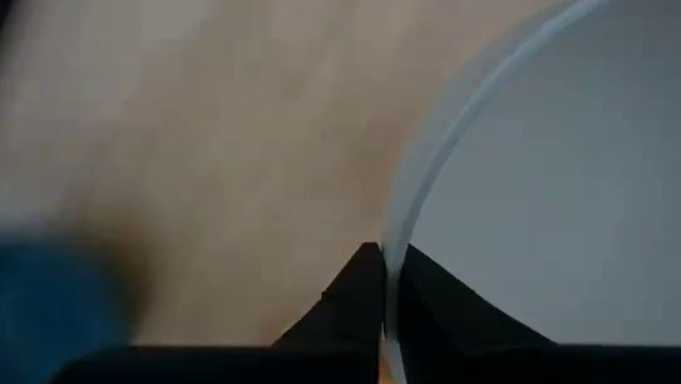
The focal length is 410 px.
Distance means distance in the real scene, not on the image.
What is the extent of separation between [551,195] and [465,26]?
0.185m

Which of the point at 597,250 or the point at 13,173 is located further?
the point at 13,173

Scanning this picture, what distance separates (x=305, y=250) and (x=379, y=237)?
55 millimetres

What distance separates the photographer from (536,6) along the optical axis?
0.269m

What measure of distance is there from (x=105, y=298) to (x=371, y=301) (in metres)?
0.252

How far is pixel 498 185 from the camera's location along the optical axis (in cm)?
12.4

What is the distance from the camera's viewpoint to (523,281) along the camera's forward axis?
0.436 feet

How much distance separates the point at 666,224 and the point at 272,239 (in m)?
0.233

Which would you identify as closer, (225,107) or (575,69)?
(575,69)

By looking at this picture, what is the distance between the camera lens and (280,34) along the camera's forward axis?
283mm

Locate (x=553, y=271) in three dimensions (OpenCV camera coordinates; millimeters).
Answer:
(71, 26, 134)

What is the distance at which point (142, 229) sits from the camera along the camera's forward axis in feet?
1.008

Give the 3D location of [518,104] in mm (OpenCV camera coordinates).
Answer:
(51, -25, 116)

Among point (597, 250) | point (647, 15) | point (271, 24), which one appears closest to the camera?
point (647, 15)

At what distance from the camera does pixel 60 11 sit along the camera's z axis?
0.290 metres

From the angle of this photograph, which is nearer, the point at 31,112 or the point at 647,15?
the point at 647,15

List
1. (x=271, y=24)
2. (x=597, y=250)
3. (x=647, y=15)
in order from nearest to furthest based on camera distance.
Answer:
(x=647, y=15), (x=597, y=250), (x=271, y=24)

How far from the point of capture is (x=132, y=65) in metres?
0.292

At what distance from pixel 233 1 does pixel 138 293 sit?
0.749ft

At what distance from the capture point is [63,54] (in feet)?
0.966

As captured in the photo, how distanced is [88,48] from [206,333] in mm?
229

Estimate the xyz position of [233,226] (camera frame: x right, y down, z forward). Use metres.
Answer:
(-0.079, 0.026, 0.303)

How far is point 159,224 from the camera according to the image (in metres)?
0.306
